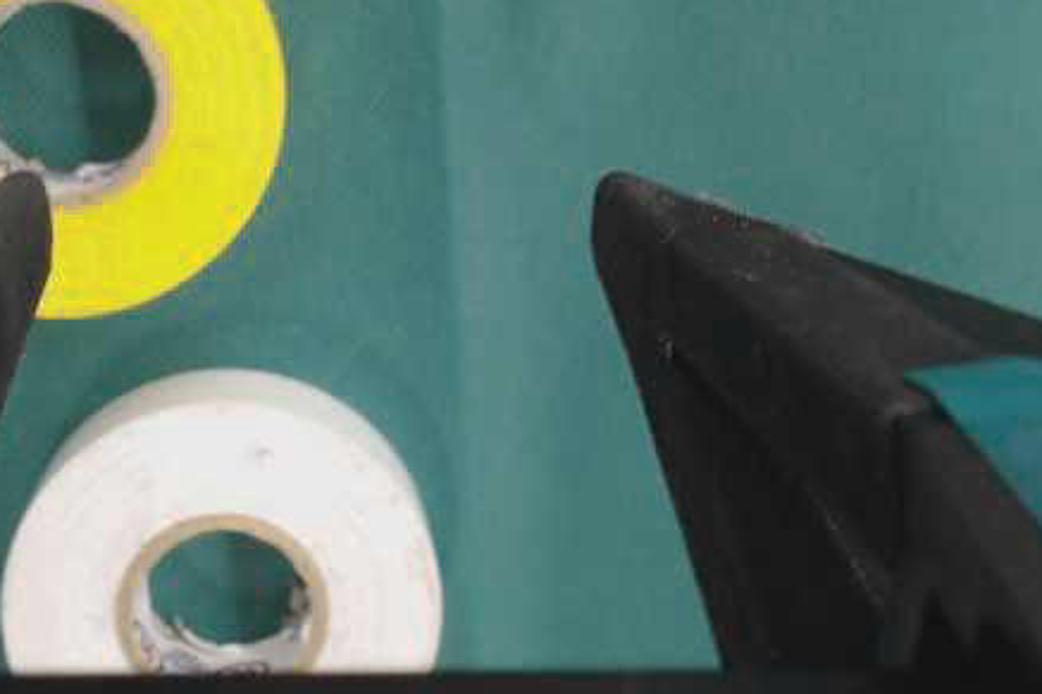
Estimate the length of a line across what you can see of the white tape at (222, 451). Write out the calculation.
Real size ~ 7.0 cm
Opposite edges: (22, 521), (425, 521)
Size in pixels = 425 - 22 = 403 px
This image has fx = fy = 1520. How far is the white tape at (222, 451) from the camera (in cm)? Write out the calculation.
Depth = focal length * real size / size in pixels = 1520 * 7.0 / 403 = 26.4 cm
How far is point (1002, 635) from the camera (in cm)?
8.2
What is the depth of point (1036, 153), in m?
0.278
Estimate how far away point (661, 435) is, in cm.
14.5
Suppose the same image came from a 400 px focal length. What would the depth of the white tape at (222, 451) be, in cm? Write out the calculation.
Depth = focal length * real size / size in pixels = 400 * 7.0 / 403 = 6.9 cm
